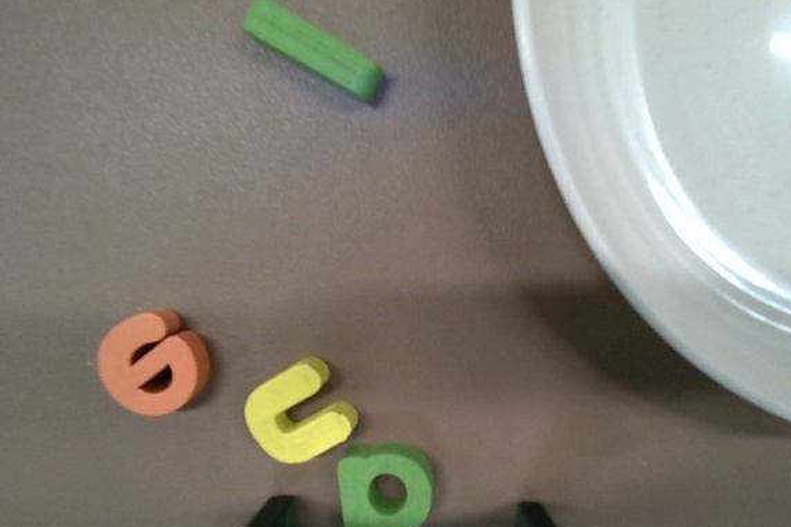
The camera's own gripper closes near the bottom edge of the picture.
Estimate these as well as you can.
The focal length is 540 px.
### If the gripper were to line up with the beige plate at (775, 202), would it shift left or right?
right

